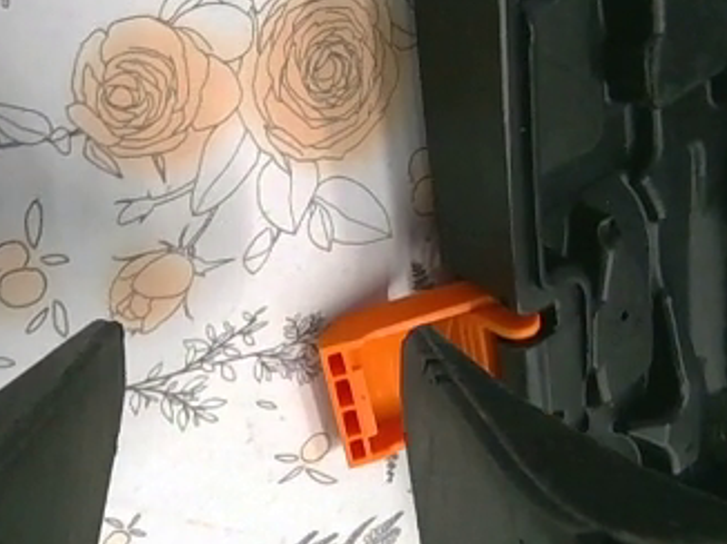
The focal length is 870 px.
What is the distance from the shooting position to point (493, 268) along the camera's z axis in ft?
0.603

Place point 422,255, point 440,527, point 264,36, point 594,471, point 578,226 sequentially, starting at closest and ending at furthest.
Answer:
point 594,471
point 440,527
point 264,36
point 578,226
point 422,255

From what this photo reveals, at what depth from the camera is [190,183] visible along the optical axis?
0.166 metres

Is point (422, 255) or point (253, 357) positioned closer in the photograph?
point (253, 357)

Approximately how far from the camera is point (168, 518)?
190 millimetres

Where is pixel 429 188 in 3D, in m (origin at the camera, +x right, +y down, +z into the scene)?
(0.015, -0.020, 0.206)

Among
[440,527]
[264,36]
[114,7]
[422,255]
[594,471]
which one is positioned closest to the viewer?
[594,471]

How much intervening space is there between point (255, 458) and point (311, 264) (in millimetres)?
47

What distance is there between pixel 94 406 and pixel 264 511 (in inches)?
3.58

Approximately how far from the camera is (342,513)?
0.225 m

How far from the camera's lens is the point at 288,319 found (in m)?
0.193

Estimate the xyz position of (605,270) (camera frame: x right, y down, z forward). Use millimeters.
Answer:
(51, 0, 191)

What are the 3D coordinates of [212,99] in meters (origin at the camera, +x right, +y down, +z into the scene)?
(-0.029, -0.033, 0.163)

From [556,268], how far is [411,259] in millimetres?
37

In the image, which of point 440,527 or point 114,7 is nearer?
point 440,527

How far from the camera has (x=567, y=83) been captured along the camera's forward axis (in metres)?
0.167

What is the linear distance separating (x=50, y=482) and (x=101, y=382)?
30 millimetres

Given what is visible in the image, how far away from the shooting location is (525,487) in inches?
3.25

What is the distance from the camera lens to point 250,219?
0.178 m

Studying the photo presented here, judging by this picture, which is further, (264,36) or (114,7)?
(264,36)

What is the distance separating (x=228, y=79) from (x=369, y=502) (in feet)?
0.394

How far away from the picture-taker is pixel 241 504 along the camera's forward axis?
20.2 centimetres

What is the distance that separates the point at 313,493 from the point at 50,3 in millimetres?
132
